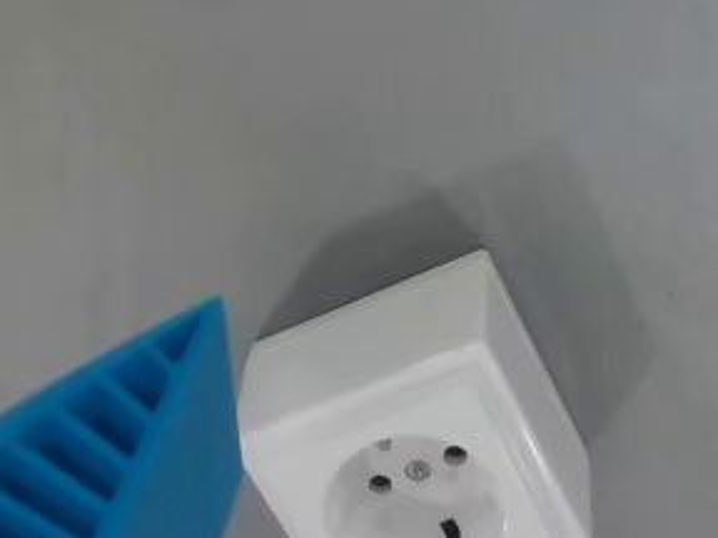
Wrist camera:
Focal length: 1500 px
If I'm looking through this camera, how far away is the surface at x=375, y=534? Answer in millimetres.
342 mm.
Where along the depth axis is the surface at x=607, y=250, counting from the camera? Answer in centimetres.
35.1 cm.
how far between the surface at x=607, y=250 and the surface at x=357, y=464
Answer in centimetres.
7.7 cm.
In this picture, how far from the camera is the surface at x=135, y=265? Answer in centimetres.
36.2 cm.
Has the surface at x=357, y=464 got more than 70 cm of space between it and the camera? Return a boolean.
False
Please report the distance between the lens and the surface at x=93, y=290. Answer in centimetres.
36.5 cm.
